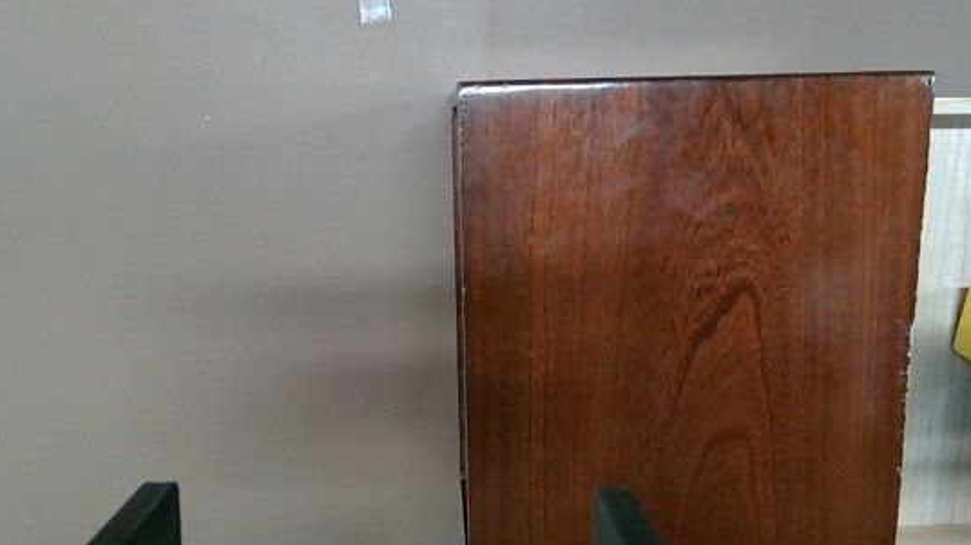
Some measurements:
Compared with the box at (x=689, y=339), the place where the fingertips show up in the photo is lower.
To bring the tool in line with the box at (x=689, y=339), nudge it right.
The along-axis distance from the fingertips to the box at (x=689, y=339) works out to 229 mm.
